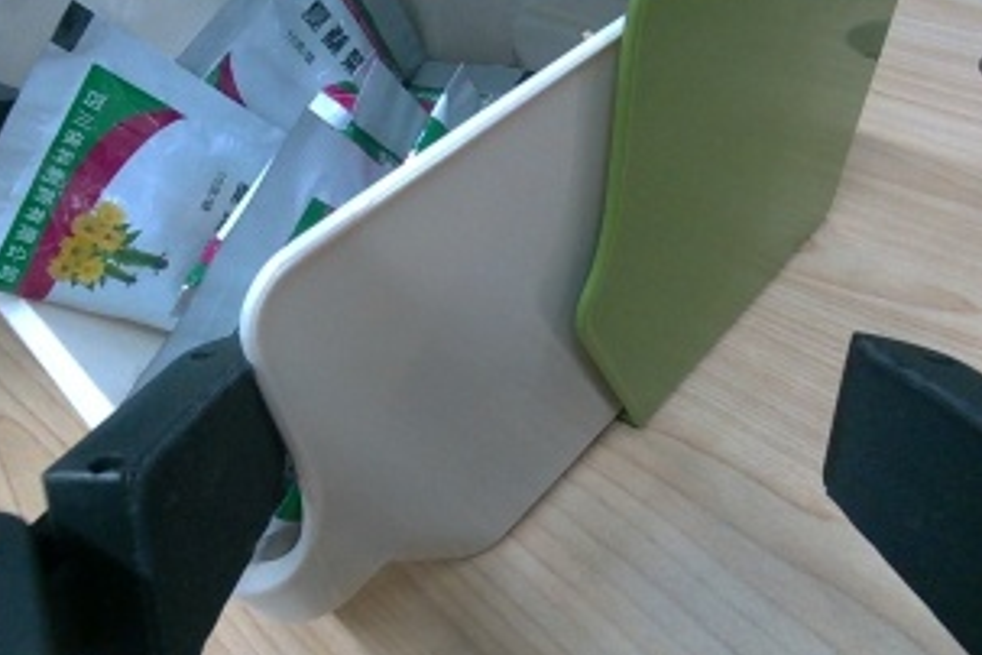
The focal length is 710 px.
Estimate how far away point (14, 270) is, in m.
0.161
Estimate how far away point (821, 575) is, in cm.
16.3
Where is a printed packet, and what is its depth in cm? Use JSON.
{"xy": [131, 154], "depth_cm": 17.0}
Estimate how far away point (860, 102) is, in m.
0.212
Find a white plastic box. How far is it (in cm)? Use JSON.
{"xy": [442, 400], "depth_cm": 11.0}
